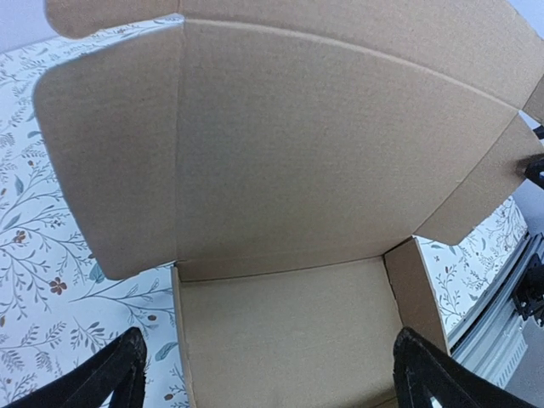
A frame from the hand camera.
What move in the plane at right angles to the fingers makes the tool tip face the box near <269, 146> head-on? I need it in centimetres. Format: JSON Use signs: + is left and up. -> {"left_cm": 0.1, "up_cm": 5.2}
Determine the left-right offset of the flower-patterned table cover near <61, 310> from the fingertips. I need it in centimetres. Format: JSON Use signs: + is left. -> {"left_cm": 20.2}
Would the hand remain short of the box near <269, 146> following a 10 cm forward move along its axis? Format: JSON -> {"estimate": false}
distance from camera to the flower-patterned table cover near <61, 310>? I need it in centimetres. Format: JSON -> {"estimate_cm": 21.8}
